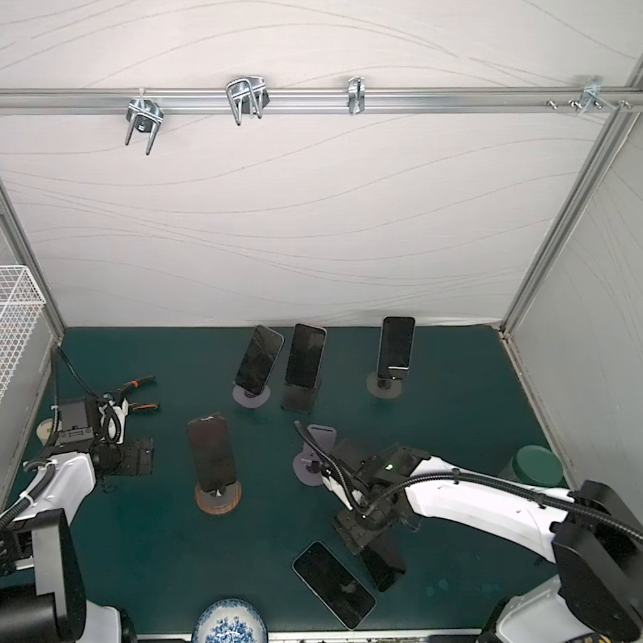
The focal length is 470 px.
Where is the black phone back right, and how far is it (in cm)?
(394, 326), 103.4 cm
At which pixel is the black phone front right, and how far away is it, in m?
(314, 563), 0.849 m
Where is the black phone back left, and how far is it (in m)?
(264, 350), 1.011 m
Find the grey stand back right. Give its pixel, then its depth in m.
(381, 387), 1.129 m
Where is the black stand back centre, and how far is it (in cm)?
(295, 398), 110.6 cm
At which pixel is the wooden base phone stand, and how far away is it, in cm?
(222, 501), 93.0 cm
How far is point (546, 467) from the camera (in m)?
0.87
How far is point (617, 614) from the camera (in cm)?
44.0
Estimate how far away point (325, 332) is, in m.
1.00
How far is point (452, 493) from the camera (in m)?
0.56
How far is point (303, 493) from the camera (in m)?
0.95
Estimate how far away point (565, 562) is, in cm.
44.4
